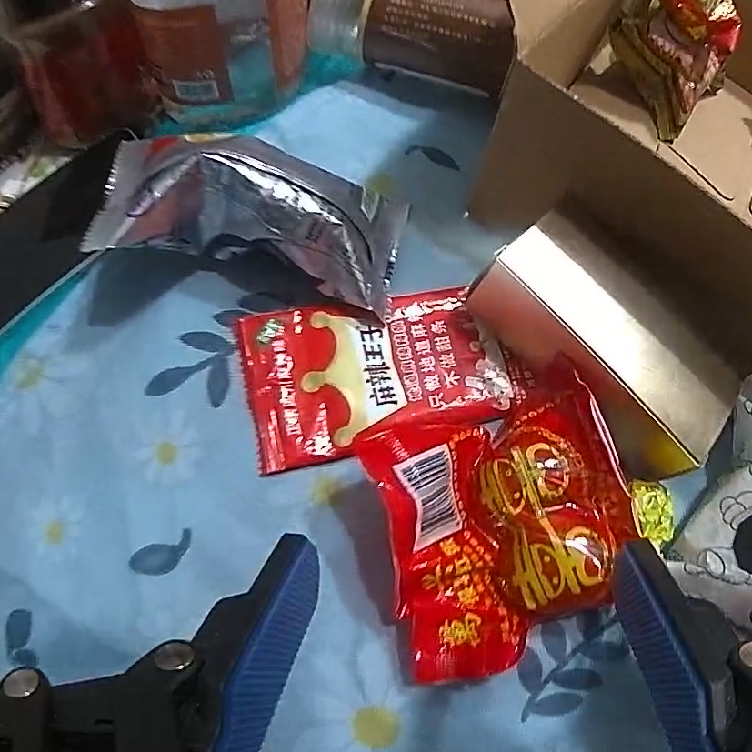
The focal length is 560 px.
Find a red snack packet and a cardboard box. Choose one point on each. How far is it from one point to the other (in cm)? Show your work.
Red snack packet: pixel (327, 371), depth ≈ 19.4 cm
Cardboard box: pixel (555, 293), depth ≈ 17.5 cm
Difference across the image ≈ 8.1 cm
Depth difference = 19.4 - 17.5 = 1.9 cm
Straight-line distance = √(difference across the image² + depth difference²) = √(8.1² + 1.9²) = 8.3 cm
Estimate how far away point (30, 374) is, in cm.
17.2
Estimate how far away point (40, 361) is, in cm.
17.4
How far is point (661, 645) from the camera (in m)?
0.083
